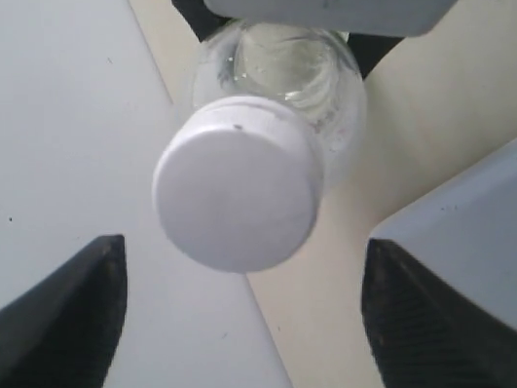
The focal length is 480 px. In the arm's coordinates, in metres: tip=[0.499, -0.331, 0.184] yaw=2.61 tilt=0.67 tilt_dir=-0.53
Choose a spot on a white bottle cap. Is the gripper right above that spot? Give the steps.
White bottle cap: at (264, 200)
Going straight down, the gripper lands at: (475, 102)
Gap right in the picture ≈ 0.007 m (measured in the arm's xy plane; from this camera angle, the point appears left of the landing spot)
Gap up in the picture ≈ 0.024 m (measured in the arm's xy plane; from this camera angle, the point appears below the landing spot)
Picture right, in the arm's axes = (cos(yaw), sin(yaw)) = (cos(2.61), sin(2.61)) = (-0.862, 0.507)
Picture up, in the arm's axes = (-sin(yaw), cos(yaw)) = (-0.507, -0.862)
Move = gap right · picture right + gap up · picture up = 0.007 · (-0.862, 0.507) + 0.024 · (-0.507, -0.862) = (-0.018, -0.017) m
New position = tip + move = (0.499, -0.331) + (-0.018, -0.017) = (0.481, -0.348) m
Length of the move = √((-0.018)² + (-0.017)²) = 0.025 m
Lined up (within 0.02 m)? 0.025 ≥ 0.02, so no
